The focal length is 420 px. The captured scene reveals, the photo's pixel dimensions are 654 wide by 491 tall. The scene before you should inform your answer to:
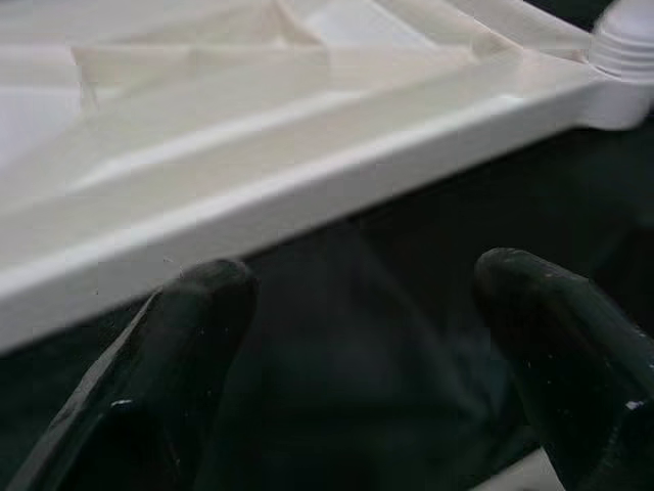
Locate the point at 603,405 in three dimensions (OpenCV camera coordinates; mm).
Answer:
(40, 23, 60)

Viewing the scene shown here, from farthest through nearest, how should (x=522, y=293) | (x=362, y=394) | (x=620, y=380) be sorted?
(x=362, y=394), (x=522, y=293), (x=620, y=380)

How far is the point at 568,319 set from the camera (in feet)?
0.22

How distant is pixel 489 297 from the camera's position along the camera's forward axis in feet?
0.31

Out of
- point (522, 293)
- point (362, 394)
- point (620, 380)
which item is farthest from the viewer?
point (362, 394)

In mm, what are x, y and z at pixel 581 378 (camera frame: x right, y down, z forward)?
(39, 21, 64)

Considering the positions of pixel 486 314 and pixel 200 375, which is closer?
pixel 200 375

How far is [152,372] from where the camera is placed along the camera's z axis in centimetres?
5.9

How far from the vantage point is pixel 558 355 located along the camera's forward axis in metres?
0.07

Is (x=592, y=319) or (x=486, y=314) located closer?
(x=592, y=319)

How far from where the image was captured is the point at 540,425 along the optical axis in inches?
3.02

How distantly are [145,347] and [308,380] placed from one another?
12.9cm

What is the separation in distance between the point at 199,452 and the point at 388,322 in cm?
13.7

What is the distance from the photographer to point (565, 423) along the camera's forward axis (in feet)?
0.23

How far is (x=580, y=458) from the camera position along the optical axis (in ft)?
0.21

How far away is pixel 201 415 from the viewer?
69mm

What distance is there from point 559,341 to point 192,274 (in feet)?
0.22

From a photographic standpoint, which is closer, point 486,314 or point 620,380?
point 620,380

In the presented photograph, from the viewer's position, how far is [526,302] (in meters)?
0.08

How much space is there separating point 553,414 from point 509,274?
0.03 metres

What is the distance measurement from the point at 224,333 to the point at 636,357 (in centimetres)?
6.7

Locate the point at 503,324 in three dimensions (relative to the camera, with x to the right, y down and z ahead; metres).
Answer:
(0.037, 0.017, 0.089)
